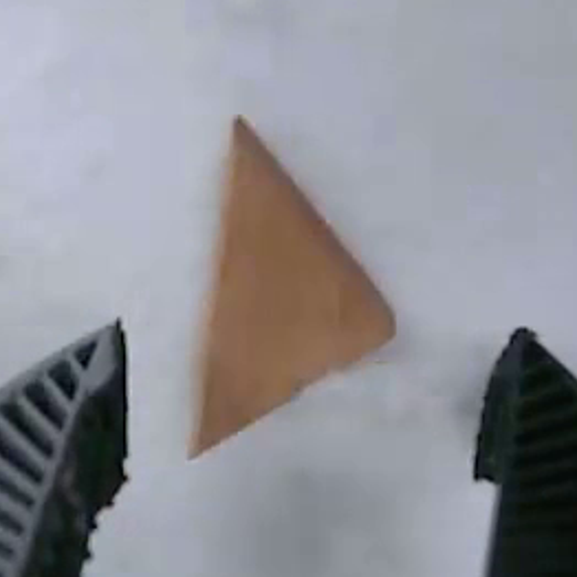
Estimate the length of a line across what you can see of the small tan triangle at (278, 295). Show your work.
Physical size ≈ 2.4 cm
Opposite edges: (213, 286), (392, 313)
Size in pixels = √((392 - 213)² + (313 - 286)²) = 181 px
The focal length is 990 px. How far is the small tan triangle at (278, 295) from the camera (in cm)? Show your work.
Depth = focal length × physical size / size in pixels = 990 × 2.4 / 181 = 13.1 cm
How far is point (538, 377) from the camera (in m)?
0.111
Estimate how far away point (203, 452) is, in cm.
14.4
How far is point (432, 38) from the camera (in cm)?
12.0
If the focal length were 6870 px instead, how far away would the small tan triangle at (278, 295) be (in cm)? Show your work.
Depth = focal length × physical size / size in pixels = 6870 × 2.4 / 181 = 91.1 cm
